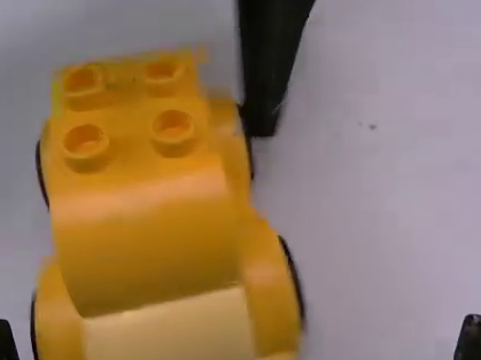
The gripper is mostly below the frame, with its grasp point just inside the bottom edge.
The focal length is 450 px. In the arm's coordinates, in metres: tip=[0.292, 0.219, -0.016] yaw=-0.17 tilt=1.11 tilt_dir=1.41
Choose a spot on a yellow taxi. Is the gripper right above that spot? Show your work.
Yellow taxi: pixel (154, 253)
Spot straight below the gripper: (237, 343)
Offset right in the picture ≈ -0.015 m
Offset up in the picture ≈ 0.009 m
Picture right, in the arm's axes = (cos(yaw), sin(yaw)) = (cos(-0.17), sin(-0.17)) = (0.986, -0.169)
Picture up, in the arm's axes = (-sin(yaw), cos(yaw)) = (0.169, 0.986)
Move = offset right × picture right + offset up × picture up = -0.015 × (0.986, -0.169) + 0.009 × (0.169, 0.986) = (-0.013, 0.011) m
Goal = tip + move = (0.292, 0.219) + (-0.013, 0.011) = (0.279, 0.230) m
Distance to move = √((-0.013)² + 0.011²) = 0.017 m
Lined up (within 0.02 m)? 0.017 < 0.02, so yes
